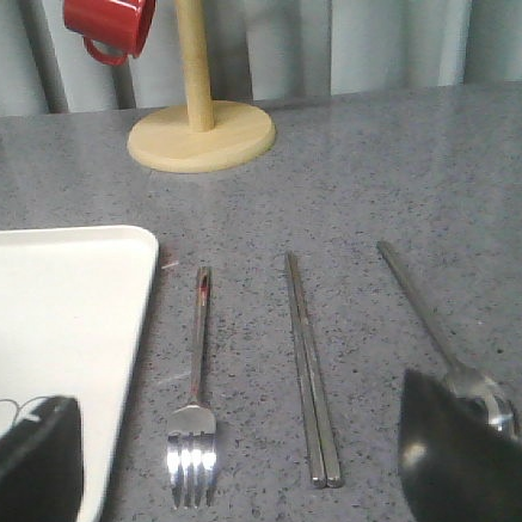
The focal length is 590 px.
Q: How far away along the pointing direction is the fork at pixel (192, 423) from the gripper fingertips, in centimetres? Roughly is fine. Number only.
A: 16
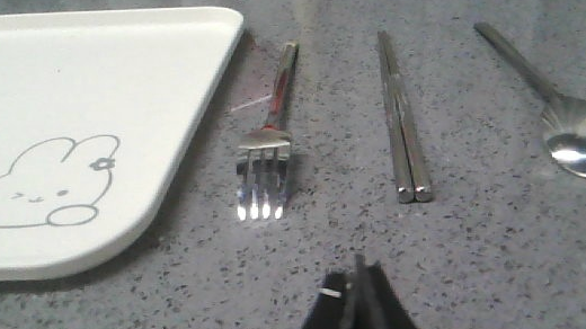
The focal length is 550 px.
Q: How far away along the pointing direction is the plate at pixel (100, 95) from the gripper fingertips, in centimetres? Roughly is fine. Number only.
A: 22
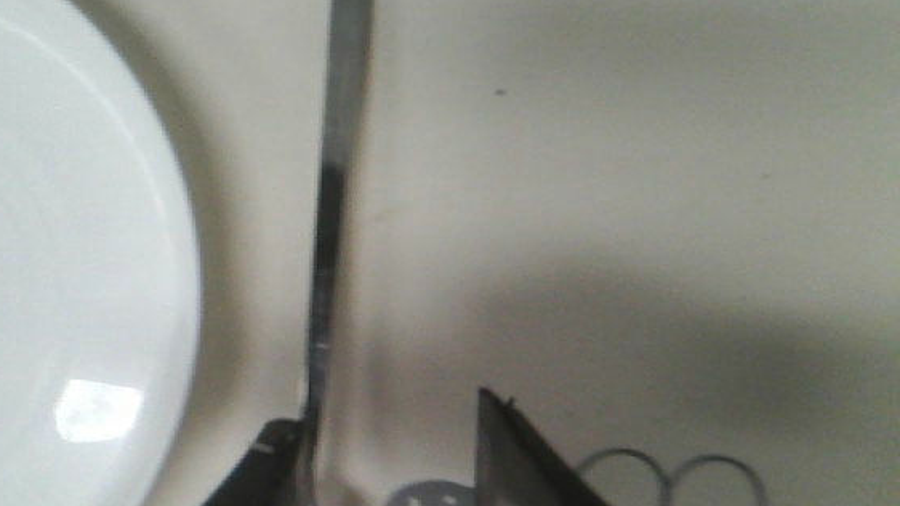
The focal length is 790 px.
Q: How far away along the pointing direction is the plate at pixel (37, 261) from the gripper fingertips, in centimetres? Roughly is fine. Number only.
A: 8
